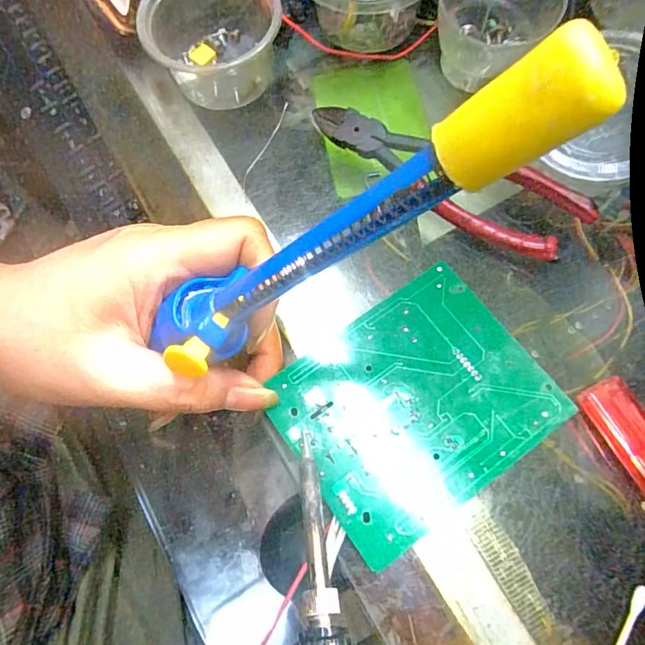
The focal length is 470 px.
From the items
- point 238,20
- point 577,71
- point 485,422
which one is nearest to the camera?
point 577,71

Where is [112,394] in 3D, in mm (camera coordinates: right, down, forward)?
(-82, 28, 184)

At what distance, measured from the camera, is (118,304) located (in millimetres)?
181

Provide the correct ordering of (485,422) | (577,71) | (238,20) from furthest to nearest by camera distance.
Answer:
1. (238,20)
2. (485,422)
3. (577,71)

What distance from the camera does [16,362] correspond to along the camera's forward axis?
18.1 centimetres

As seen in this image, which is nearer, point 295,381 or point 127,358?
point 127,358

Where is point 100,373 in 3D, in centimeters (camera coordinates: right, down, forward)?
(-8.6, 2.0, 18.1)

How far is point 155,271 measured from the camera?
0.182 meters

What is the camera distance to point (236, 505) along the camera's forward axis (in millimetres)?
332

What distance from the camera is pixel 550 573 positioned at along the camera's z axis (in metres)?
0.204

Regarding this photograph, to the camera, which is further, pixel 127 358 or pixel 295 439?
pixel 295 439

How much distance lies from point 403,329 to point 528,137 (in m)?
0.133

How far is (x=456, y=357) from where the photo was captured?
0.217m

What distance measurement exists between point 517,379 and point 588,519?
0.228 feet

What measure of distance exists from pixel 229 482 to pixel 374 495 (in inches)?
6.69

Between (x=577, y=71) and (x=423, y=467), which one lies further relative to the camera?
(x=423, y=467)

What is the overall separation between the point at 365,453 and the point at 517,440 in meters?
0.066

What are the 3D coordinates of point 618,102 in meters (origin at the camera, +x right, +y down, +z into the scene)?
(0.056, -0.041, 0.088)

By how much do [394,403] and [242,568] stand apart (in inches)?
7.69

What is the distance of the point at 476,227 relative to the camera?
0.798 feet

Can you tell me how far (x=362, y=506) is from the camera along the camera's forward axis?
0.643 ft

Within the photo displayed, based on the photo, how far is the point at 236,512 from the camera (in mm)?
331

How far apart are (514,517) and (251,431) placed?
192 mm
